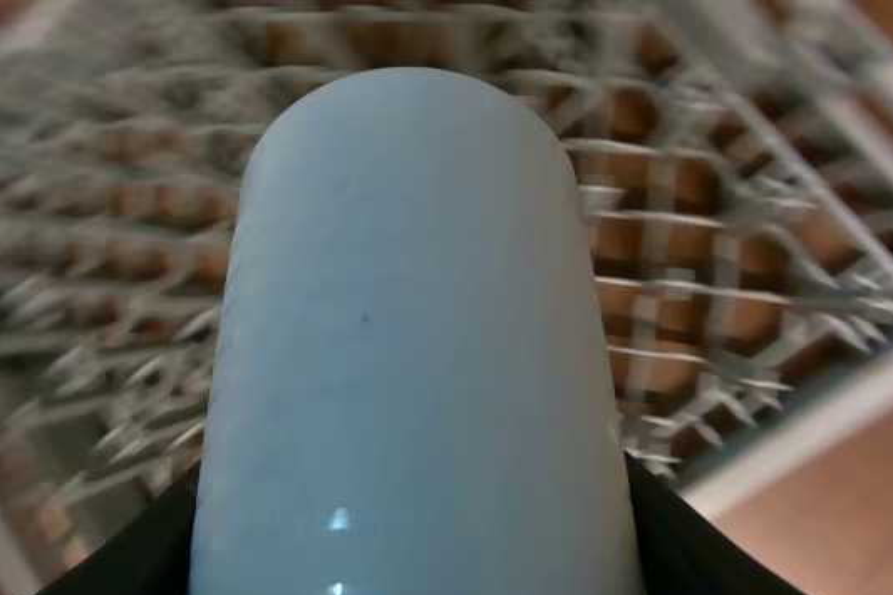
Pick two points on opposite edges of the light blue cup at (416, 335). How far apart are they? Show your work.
Physical size ≈ 5.9 cm
Opposite edges: (218, 335), (602, 335)
Size in the image = 602 − 218 = 384 px
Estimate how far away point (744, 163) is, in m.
0.287
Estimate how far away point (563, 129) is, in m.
0.311
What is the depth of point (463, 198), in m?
0.077
